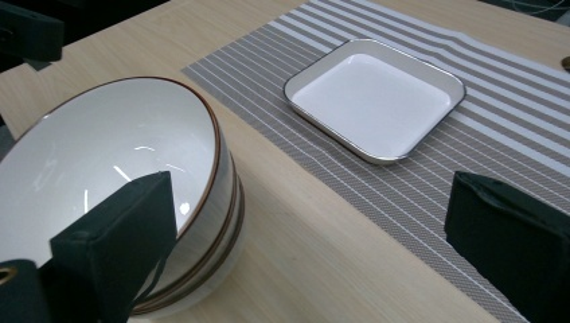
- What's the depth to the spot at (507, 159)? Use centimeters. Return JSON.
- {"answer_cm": 26.7}
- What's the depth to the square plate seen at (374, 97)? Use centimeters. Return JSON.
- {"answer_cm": 32.5}
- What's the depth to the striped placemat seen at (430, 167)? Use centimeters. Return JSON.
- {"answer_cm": 26.7}
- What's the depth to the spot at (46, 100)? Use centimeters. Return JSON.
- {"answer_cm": 35.9}
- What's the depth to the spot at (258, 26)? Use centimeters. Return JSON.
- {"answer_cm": 43.3}
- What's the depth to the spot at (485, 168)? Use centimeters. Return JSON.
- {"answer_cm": 26.3}
